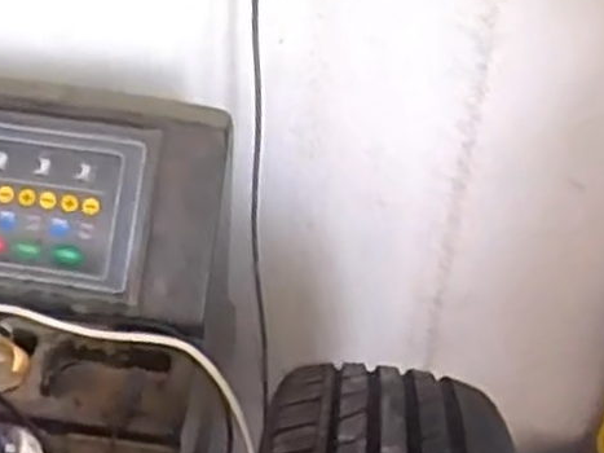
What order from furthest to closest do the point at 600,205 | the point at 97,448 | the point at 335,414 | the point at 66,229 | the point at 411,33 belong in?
the point at 600,205
the point at 411,33
the point at 66,229
the point at 97,448
the point at 335,414

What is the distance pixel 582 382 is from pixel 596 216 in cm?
26.4

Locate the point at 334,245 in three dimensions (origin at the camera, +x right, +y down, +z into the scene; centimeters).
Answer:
(4.2, 2.5, 122.4)

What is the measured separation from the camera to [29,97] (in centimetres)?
92.4

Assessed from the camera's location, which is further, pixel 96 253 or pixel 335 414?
pixel 96 253

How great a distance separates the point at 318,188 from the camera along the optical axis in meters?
1.149

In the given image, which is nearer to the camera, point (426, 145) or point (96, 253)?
point (96, 253)

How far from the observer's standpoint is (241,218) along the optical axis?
1103 millimetres

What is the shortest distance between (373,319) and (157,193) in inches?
18.47

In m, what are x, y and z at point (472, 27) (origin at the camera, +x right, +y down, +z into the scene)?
(0.184, -0.215, 1.000)

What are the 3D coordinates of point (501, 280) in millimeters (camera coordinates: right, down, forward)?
(271, 73, 1274)

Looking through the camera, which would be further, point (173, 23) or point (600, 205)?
point (600, 205)

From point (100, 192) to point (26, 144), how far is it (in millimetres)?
92

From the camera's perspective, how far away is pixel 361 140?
1.091 metres

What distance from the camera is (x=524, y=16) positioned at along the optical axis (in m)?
1.040

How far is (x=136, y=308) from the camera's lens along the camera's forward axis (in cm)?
90.6

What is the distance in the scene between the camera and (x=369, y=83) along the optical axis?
1.049 m

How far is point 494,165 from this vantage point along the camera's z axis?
1.194m

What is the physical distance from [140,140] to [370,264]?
0.422m

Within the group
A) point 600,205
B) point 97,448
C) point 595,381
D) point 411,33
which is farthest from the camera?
point 595,381

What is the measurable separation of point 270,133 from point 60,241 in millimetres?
290

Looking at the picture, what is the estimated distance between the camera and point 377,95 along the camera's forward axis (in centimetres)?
105.7

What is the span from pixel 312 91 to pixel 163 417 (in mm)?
416
